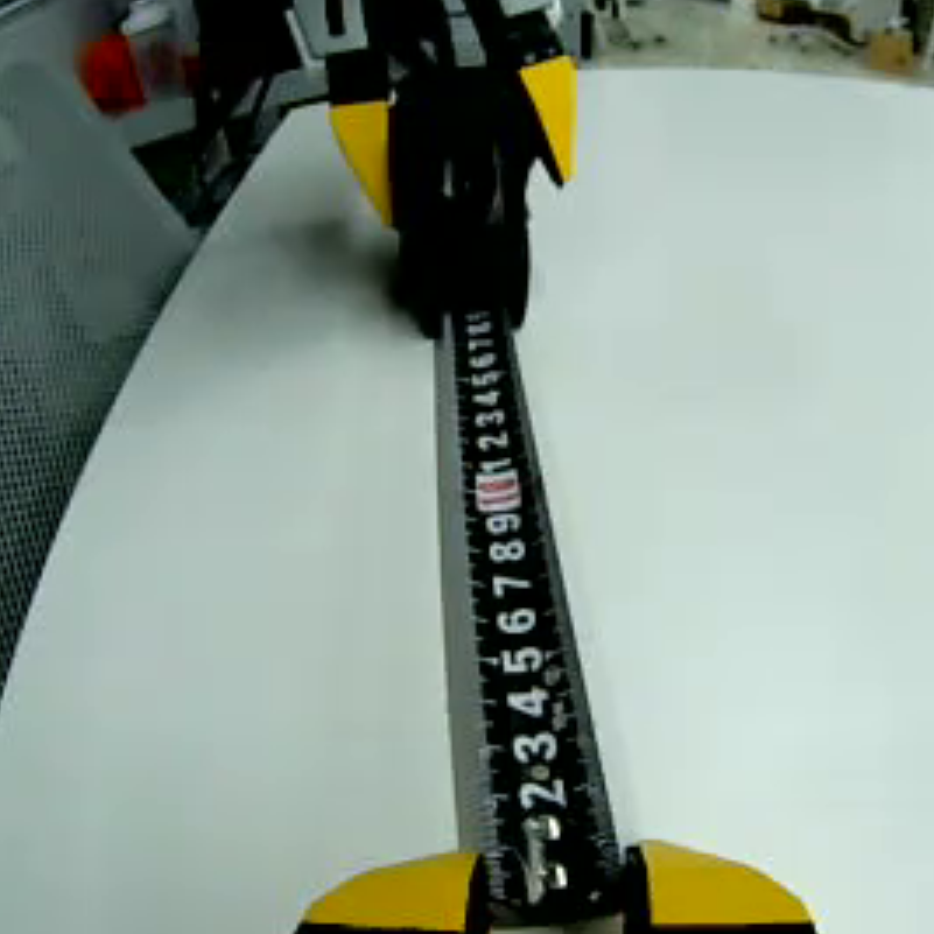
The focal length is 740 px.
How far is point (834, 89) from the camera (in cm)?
53.5
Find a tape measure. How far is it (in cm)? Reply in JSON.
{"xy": [529, 767], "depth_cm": 13.4}
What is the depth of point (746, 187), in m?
0.35
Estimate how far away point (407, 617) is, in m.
0.17
